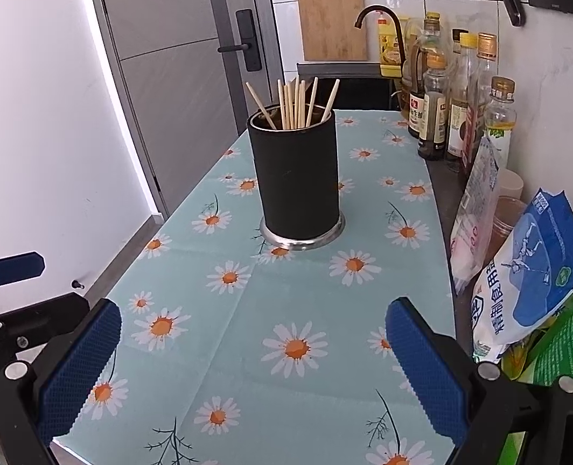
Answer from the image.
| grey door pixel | (169, 32) |
